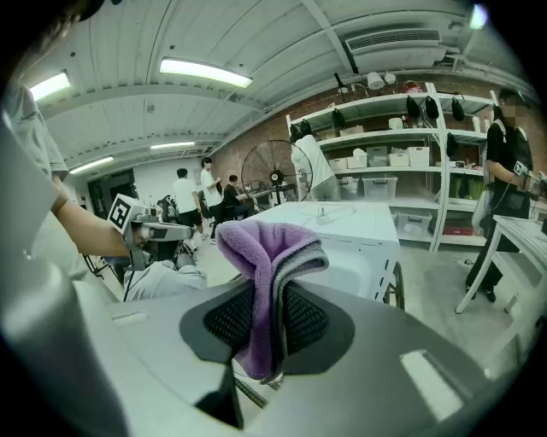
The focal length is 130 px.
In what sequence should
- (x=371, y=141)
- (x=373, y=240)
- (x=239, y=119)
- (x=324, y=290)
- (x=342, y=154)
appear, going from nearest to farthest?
(x=324, y=290), (x=373, y=240), (x=371, y=141), (x=342, y=154), (x=239, y=119)

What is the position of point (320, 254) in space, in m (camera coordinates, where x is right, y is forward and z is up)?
(0.040, 0.103, -0.034)

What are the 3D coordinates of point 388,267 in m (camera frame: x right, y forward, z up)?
(0.212, 0.178, -0.096)

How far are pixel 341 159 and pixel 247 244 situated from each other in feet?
6.058

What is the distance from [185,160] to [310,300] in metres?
5.716

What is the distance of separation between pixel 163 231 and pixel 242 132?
3857 millimetres

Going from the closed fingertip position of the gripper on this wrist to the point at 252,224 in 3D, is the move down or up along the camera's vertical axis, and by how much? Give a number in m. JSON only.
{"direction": "up", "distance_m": 0.045}

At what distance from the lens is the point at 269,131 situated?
269.4 centimetres

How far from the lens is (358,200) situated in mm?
1552

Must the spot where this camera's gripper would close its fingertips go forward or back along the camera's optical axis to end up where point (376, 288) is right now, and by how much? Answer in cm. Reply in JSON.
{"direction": "forward", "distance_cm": 9.2}

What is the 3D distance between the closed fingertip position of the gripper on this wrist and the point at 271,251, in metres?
0.023

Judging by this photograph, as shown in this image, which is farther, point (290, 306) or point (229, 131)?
point (229, 131)

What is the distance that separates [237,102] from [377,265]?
280.9 cm

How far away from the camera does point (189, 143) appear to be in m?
2.996

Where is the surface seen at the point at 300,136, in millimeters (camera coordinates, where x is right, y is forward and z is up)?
(412, 1717, 1185)

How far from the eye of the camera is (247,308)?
0.083 meters

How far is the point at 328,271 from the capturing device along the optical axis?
241 mm

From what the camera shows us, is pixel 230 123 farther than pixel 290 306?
Yes

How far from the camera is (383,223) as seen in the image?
0.231 metres

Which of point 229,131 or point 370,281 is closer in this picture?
point 370,281

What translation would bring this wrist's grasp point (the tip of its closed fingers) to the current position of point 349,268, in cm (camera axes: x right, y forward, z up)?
(15.3, 10.5, -4.8)

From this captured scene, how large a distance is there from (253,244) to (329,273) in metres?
0.218

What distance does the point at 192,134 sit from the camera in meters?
3.036

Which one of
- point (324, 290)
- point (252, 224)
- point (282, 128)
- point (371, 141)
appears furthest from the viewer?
point (282, 128)

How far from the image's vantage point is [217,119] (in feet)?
8.713

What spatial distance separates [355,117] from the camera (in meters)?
1.437

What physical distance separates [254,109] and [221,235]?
3296 mm
